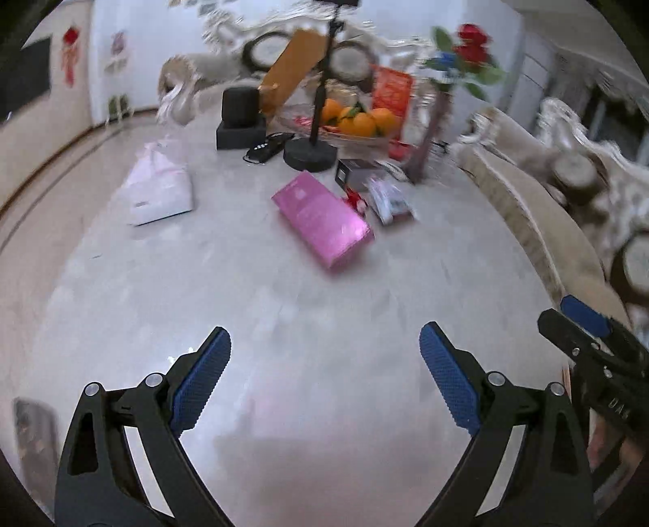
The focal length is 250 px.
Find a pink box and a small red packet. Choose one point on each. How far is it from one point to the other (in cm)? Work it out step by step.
Pink box: pixel (332, 229), depth ≈ 24.1 cm
Small red packet: pixel (393, 86), depth ≈ 49.8 cm
Gap in the image plane ≈ 44.6 cm
Depth gap = 49.8 − 24.1 = 25.7 cm
Total distance = √(gap in the image plane² + depth gap²) = √(44.6² + 25.7²) = 51.5 cm
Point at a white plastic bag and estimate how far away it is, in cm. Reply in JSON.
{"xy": [156, 187], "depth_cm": 23.9}
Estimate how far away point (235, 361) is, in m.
0.176
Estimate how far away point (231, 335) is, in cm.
19.1
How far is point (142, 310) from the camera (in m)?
0.184
